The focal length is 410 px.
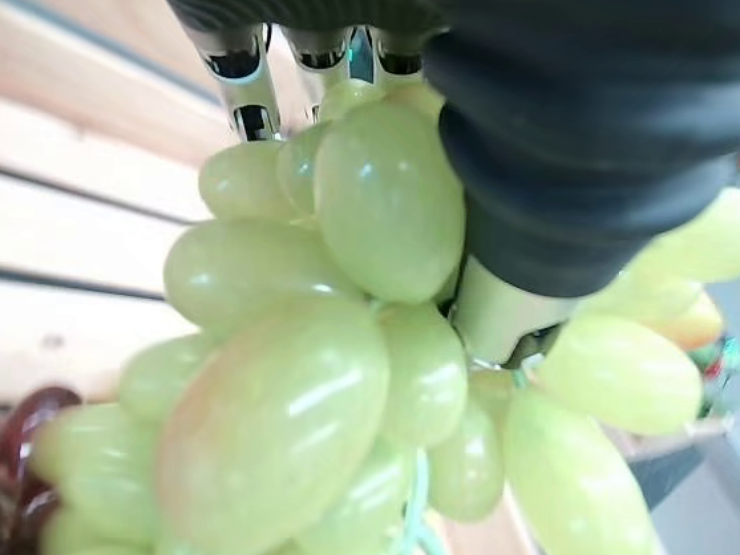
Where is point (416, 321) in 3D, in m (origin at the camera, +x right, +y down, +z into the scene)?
(0.009, 0.009, 0.081)

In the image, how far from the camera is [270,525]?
67 millimetres

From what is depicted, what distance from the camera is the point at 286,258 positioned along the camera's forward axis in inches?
3.39

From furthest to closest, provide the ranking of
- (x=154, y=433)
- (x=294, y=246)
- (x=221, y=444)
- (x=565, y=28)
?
1. (x=154, y=433)
2. (x=294, y=246)
3. (x=221, y=444)
4. (x=565, y=28)

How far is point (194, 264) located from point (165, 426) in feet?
0.110

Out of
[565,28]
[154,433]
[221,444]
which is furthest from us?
[154,433]

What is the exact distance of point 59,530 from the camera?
0.101 m

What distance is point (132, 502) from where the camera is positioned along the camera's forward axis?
10.0 centimetres

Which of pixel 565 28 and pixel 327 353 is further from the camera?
pixel 327 353

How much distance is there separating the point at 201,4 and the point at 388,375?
3.09 inches

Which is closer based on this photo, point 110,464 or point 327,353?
point 327,353

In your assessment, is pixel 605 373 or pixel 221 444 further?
pixel 605 373

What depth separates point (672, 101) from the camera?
0.046 m

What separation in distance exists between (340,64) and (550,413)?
11.7 centimetres

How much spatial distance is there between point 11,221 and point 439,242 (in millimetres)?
328

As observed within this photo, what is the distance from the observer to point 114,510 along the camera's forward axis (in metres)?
0.100

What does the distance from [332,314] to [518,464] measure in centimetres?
6.2

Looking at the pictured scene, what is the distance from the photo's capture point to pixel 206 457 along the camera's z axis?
0.216 feet

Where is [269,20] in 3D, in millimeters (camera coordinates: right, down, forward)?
(-20, -50, 84)

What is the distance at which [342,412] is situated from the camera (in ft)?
0.226

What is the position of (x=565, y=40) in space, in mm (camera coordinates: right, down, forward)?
(21, -26, 45)

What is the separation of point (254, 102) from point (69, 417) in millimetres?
105

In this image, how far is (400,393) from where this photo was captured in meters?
0.077
